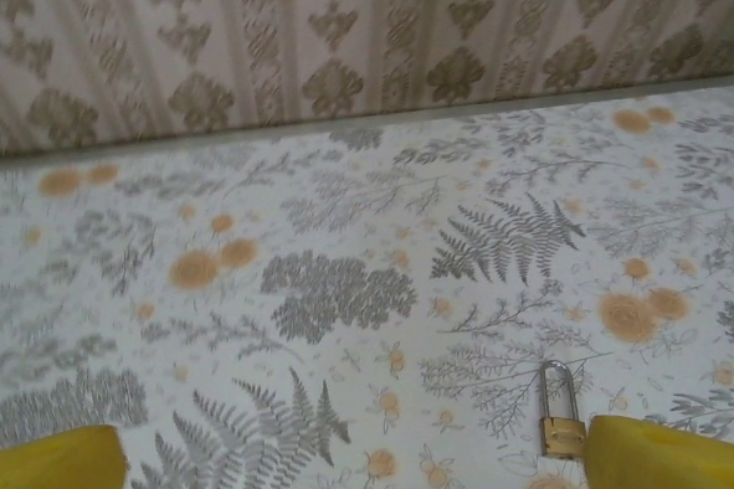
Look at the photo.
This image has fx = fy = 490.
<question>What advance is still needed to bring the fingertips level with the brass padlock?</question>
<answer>Approximately 17.9 centimeters.</answer>
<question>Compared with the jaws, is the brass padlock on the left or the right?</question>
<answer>Right.</answer>
